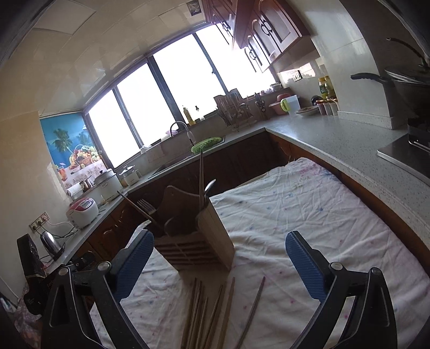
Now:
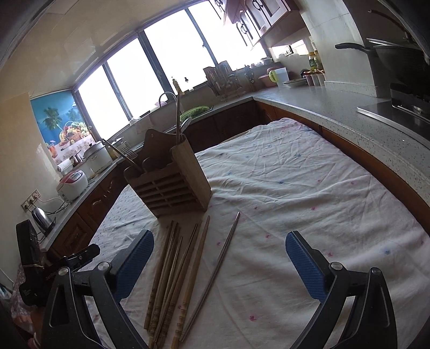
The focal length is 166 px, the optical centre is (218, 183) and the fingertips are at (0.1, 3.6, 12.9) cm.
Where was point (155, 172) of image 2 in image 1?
[179, 237]
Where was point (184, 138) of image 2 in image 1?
[208, 201]
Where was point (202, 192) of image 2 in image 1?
[226, 254]
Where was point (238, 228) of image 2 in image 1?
[264, 293]
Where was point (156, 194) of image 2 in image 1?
[178, 254]
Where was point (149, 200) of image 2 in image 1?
[170, 257]
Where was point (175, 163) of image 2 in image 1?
[201, 232]
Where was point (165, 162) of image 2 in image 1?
[189, 228]
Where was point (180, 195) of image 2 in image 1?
[204, 257]
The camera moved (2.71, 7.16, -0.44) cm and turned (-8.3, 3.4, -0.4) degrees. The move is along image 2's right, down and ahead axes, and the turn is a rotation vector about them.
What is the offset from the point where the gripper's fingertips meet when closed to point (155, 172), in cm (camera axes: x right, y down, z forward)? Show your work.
Match in image 1: (179, 237)
Lens distortion: too large to triangulate
Depth ≈ 27.6 cm
Right of the camera ≈ -11.0 cm
Down from the camera ≈ -2.0 cm
Offset = (right, down, depth) - fingertips = (-11.0, -2.0, 27.6) - (0.1, 3.6, 12.9) = (-11.1, -5.6, 14.7) cm
Is that point where the fingertips would close? no
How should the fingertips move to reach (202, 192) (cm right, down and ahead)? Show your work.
Match in image 1: (226, 254)
Lens distortion: too large to triangulate
Depth ≈ 31.3 cm
Right of the camera = (x - centre x) · depth / focal length = (202 - 218) · 31.3 / 166 = -3.0 cm
Down from the camera = (y - centre y) · depth / focal length = (192 - 183) · 31.3 / 166 = 1.7 cm
Offset = (right, down, depth) - fingertips = (-3.0, 1.7, 31.3) - (0.1, 3.6, 12.9) = (-3.1, -1.9, 18.4) cm
Is that point where the fingertips would close? no
